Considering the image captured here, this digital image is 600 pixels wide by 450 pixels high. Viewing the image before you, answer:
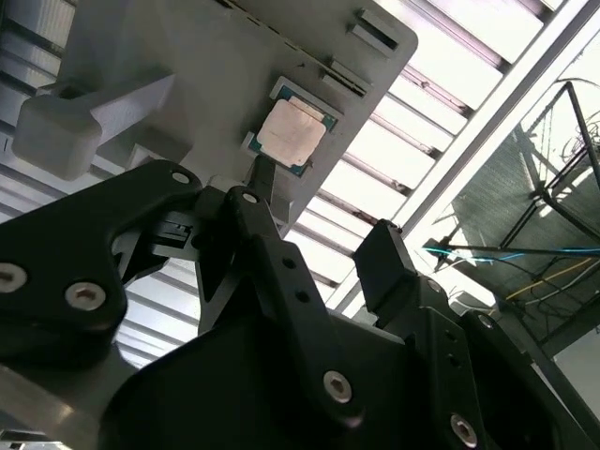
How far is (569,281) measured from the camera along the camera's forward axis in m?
1.387

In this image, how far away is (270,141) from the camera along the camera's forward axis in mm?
285

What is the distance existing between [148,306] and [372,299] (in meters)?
0.327

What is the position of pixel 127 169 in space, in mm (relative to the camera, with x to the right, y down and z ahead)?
(-126, -39, 272)

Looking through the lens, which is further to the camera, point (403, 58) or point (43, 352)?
point (403, 58)

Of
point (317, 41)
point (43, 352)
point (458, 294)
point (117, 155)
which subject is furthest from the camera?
point (458, 294)

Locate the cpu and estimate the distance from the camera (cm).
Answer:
(292, 133), 28.1 cm

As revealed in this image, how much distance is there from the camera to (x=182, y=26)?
26.0 centimetres

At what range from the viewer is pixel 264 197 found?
126 millimetres

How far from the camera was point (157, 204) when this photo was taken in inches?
3.71

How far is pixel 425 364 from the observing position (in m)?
0.082

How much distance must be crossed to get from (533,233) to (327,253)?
121.9cm

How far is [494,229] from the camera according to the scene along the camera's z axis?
4.266 feet

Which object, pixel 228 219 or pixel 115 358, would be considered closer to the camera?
pixel 115 358

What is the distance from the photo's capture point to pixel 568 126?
3.698 ft

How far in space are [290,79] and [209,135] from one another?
0.078 metres

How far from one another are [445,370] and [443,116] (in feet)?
0.855

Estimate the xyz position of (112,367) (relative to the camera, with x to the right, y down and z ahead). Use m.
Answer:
(-0.032, 0.025, 0.063)
